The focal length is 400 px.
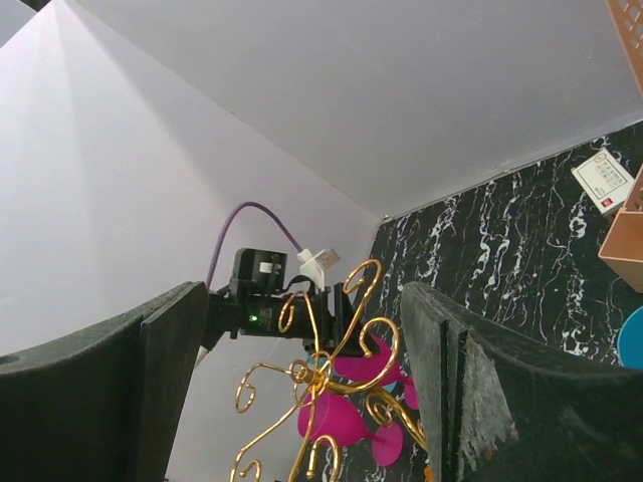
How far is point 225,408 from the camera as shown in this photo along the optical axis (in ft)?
2.823

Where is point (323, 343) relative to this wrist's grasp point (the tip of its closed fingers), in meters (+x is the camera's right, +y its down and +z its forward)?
(0.009, 0.089, 0.274)

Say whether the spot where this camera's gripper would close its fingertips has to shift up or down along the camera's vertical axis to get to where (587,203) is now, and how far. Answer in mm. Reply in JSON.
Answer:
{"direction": "up", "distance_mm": 82}

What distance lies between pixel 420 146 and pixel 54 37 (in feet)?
2.704

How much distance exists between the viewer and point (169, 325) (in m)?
0.110

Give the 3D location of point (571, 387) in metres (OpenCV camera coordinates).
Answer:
(0.032, 0.018, 0.051)

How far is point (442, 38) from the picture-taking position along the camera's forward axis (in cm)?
66.1

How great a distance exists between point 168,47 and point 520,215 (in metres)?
0.842

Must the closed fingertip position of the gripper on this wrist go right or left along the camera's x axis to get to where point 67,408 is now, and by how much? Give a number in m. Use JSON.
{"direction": "left", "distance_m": 0.035}

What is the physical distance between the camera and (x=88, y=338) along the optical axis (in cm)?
8.7

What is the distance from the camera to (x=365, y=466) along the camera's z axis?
701 mm

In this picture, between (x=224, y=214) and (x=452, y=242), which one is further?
(x=224, y=214)

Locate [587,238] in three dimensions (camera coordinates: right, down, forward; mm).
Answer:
(394, -9, 582)

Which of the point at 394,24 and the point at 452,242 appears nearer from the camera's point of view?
the point at 394,24

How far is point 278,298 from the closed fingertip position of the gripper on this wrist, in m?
0.391

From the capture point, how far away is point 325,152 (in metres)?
1.019

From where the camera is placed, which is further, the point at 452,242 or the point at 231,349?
the point at 231,349

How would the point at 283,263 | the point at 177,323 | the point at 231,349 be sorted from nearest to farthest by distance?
the point at 177,323 < the point at 283,263 < the point at 231,349

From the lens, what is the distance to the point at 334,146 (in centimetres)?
98.8

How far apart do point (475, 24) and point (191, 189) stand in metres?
0.662

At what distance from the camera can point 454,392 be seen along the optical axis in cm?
9.2

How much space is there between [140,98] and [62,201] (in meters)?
0.293

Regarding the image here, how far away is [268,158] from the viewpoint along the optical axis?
1.038 meters

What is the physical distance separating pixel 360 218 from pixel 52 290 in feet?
2.505

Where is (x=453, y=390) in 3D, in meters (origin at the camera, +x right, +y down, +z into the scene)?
(0.031, 0.034, 0.093)

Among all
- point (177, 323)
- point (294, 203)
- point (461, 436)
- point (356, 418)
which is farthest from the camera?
point (294, 203)

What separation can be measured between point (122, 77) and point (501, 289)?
0.914 metres
